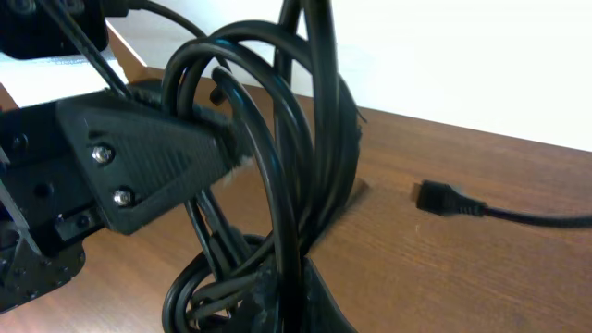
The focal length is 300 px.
1. pixel (468, 312) further than 500 millimetres from cam
no
2. What's the length of the vector from pixel (134, 150) to pixel (422, 198), in millimetres? Roughly is fine.
441 millimetres
3. In this picture, how far from the camera is pixel (28, 55), in millimetres? Roughly is fine.
131 millimetres
4. Would you say pixel (135, 252) or pixel (351, 42) is farther from the camera?
pixel (135, 252)
5. What's the camera's distance to pixel (201, 116), in millimetres? Roughly is fine.
114 millimetres
6. How far away does pixel (422, 198) sit from the point where this was shot, in millimetres? Roughly is fine.
467 millimetres
7. what is distance of pixel (134, 150) to the camera
(Unit: millimetres) Roughly is fine.
118 millimetres
